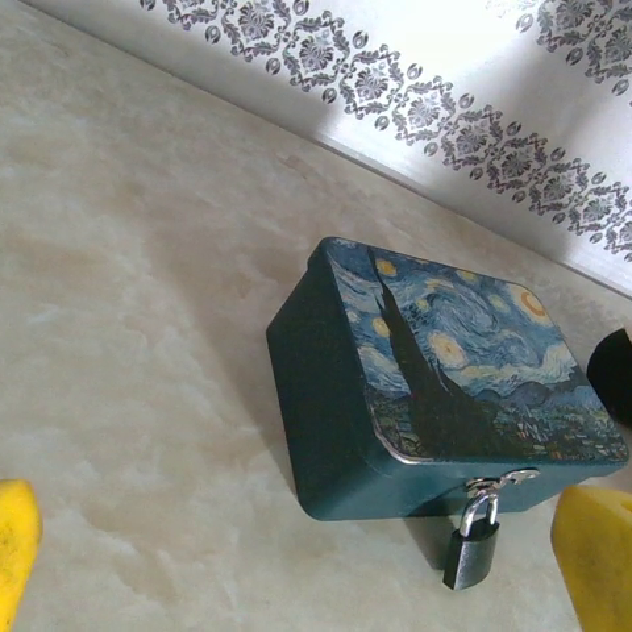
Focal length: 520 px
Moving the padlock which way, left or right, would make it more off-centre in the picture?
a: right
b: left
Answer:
a
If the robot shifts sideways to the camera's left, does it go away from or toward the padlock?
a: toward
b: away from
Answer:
b
